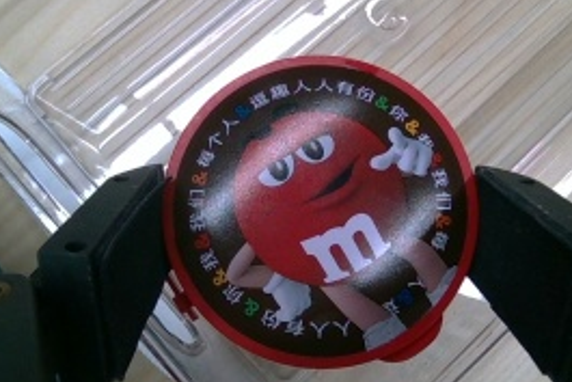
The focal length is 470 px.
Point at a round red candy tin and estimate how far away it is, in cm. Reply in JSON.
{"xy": [320, 193], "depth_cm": 8.9}
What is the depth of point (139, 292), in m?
0.083
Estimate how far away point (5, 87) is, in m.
0.183
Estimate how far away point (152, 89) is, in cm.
18.4
